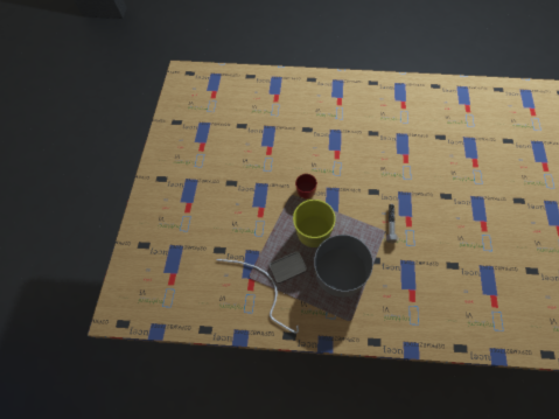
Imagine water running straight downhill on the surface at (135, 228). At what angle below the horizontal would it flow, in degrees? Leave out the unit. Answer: 0
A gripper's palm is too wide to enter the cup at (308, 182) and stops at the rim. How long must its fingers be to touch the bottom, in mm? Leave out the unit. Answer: 35
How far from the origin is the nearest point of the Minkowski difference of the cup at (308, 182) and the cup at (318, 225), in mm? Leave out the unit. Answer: 45
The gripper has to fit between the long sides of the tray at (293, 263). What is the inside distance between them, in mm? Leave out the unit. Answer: 49
